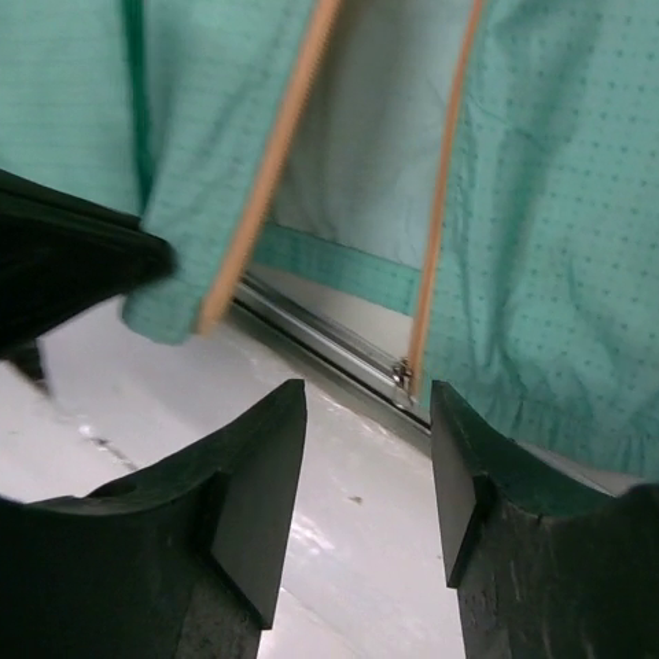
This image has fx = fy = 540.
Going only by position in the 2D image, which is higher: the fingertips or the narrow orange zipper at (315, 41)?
In the 2D image, the narrow orange zipper at (315, 41) appears higher than the fingertips.

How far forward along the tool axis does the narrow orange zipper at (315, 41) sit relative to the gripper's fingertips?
92 mm or so.

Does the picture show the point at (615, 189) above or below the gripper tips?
The point at (615, 189) appears above the gripper tips in the picture.

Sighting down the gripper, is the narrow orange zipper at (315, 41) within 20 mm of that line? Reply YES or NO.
NO.

